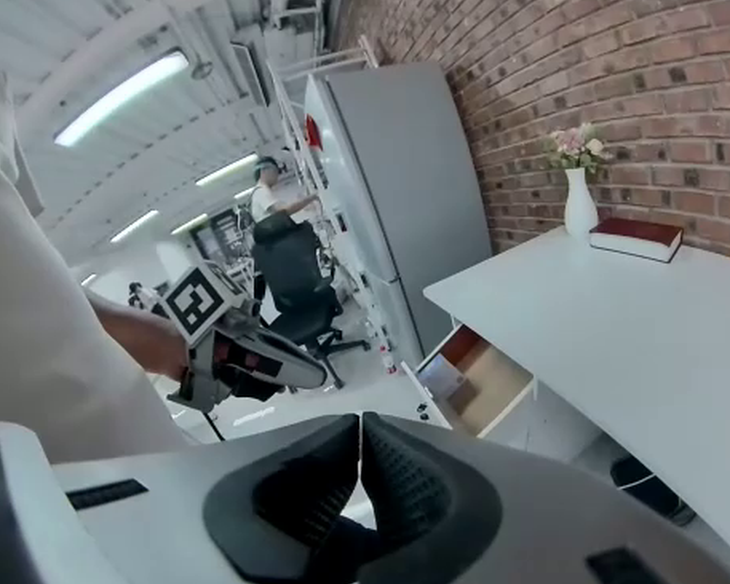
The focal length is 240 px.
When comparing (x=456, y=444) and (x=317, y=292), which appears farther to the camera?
(x=317, y=292)

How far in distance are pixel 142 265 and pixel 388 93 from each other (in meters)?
5.12

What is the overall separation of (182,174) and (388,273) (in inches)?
186.55

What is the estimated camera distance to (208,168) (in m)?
3.72

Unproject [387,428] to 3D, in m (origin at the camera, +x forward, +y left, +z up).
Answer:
(0.089, -0.009, -0.055)

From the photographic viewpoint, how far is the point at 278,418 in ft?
5.18

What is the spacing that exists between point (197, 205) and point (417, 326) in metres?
4.67

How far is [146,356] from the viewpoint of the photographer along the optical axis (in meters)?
0.22

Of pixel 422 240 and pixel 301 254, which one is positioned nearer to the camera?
pixel 422 240

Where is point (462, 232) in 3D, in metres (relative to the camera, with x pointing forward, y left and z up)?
(1.076, -0.457, 0.281)

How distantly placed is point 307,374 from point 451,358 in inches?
24.11

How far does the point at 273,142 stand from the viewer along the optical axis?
4.02 metres

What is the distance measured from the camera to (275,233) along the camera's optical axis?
5.776 feet

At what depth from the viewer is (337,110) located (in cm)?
78.3

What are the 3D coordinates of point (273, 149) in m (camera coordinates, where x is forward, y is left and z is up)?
(4.062, 1.727, 2.758)

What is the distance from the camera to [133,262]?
11.436ft

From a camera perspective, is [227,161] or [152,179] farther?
[227,161]

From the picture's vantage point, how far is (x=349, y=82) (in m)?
0.76

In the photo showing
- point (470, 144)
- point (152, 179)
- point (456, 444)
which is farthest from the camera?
point (152, 179)

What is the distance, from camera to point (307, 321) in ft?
5.33

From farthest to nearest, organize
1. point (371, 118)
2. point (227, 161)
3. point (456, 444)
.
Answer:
point (227, 161), point (371, 118), point (456, 444)

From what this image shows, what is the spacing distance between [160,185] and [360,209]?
4773 mm

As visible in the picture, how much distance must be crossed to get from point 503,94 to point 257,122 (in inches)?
157.27
